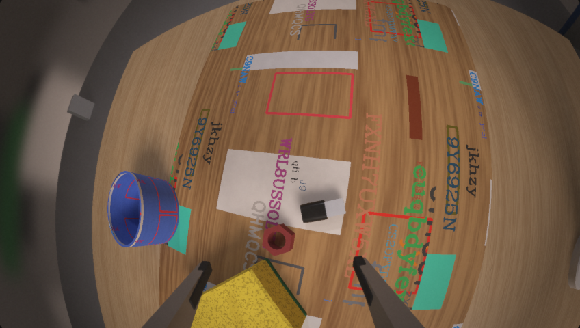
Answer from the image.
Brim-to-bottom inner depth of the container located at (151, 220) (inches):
2.0
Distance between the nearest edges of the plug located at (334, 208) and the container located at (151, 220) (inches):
6.0
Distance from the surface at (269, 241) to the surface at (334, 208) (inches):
2.6
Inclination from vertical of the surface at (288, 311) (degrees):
0
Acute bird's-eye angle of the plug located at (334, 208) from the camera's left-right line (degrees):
10
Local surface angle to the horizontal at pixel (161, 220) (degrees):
89
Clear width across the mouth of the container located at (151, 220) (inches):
3.3
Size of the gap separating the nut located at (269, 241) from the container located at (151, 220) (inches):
4.7
